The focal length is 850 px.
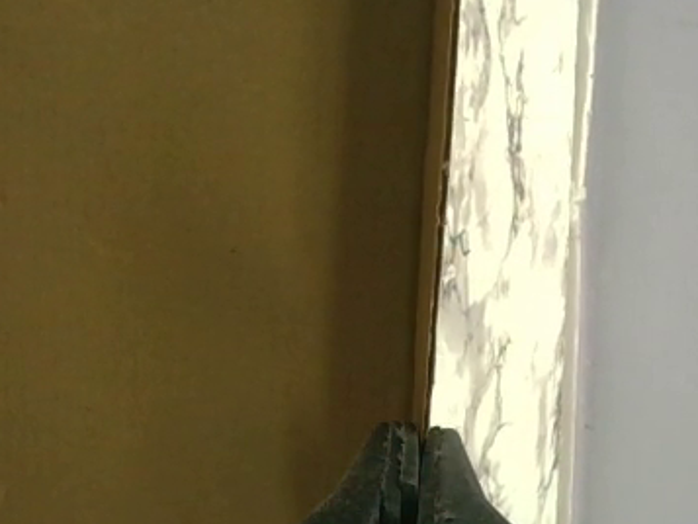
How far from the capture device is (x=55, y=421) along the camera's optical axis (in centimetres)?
18.7

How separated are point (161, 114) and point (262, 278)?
0.127ft

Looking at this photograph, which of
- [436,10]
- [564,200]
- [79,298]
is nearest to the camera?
[436,10]

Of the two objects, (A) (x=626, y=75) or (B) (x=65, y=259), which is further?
(A) (x=626, y=75)

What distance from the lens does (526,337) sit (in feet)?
1.694

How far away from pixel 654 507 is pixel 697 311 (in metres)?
0.152

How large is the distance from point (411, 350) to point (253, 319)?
1.31 inches

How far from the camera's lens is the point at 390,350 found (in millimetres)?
164

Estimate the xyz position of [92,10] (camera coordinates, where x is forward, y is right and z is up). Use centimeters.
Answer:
(18.1, -5.0, 5.0)

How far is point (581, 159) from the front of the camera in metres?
0.553

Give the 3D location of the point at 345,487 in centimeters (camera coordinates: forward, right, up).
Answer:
(10.7, 0.0, -2.9)

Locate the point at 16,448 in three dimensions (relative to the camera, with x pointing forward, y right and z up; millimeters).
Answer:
(190, -71, -41)

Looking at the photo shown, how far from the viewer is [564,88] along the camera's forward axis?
0.516 m

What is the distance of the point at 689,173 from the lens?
0.534 metres

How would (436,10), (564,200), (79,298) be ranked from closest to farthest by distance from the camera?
(436,10) < (79,298) < (564,200)

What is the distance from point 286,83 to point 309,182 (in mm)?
20

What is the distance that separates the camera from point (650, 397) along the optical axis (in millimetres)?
574

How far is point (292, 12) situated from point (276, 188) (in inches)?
1.33

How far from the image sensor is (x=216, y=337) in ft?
0.577

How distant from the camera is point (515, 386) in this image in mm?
511

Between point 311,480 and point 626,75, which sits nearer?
point 311,480

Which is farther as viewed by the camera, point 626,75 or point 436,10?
point 626,75

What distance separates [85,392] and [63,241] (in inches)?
1.25
